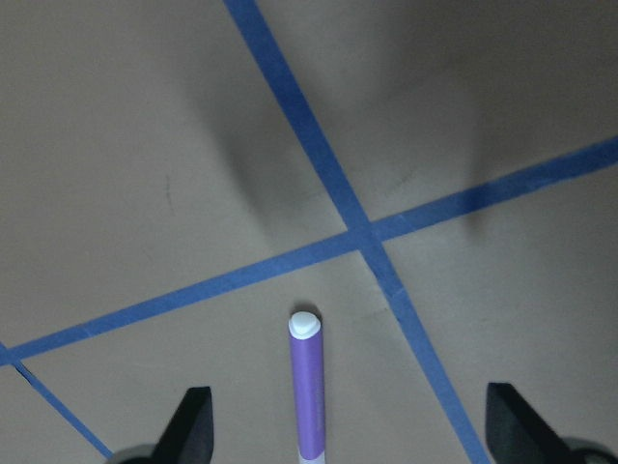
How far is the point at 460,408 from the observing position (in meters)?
0.230

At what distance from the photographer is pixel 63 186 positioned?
8.05 inches

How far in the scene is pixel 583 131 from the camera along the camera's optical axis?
0.153 meters

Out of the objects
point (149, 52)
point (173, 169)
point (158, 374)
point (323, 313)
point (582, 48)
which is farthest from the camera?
point (158, 374)

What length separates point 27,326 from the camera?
26.0cm

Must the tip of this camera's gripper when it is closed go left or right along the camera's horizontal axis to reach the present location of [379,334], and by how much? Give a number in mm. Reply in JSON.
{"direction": "right", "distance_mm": 20}

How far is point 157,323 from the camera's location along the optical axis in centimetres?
23.9

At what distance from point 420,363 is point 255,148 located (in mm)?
130

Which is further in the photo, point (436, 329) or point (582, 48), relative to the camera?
point (436, 329)

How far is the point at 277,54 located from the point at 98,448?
298 millimetres

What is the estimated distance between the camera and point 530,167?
162mm

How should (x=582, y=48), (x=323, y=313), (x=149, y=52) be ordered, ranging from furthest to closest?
(x=323, y=313)
(x=149, y=52)
(x=582, y=48)

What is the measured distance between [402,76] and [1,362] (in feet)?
0.964

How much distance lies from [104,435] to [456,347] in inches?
9.61

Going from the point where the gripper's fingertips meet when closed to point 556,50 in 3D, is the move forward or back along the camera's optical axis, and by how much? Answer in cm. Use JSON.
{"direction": "back", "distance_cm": 1.8}

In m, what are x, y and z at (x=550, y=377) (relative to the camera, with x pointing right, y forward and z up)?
(0.112, 0.209, -0.067)

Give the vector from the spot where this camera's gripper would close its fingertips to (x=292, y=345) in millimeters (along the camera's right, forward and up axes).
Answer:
(-22, 55, 4)

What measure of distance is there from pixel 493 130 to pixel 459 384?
0.128 meters

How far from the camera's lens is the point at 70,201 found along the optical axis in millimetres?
208

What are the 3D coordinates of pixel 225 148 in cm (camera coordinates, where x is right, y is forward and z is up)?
(-3.5, 18.0, 3.4)

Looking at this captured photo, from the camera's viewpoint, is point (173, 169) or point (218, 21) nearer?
point (218, 21)

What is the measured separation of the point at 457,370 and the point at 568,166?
4.30 inches

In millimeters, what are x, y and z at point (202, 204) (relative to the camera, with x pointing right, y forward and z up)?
(-48, 196, 13)

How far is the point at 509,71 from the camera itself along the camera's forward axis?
5.81 inches

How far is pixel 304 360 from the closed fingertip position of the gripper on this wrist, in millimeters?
57

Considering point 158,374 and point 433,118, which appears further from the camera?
point 158,374

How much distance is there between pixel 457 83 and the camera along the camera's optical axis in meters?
0.153
